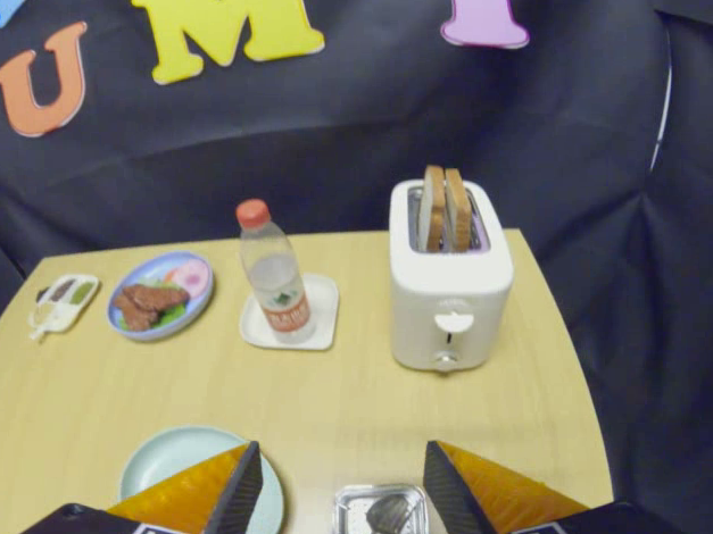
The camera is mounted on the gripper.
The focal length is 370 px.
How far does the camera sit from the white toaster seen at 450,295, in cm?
32.8
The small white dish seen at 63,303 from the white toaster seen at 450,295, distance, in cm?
70.4
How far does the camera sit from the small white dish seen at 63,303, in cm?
54.9
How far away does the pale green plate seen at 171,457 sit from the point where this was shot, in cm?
33.0
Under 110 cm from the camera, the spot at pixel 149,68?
Yes.
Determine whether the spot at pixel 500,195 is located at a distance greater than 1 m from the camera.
No.
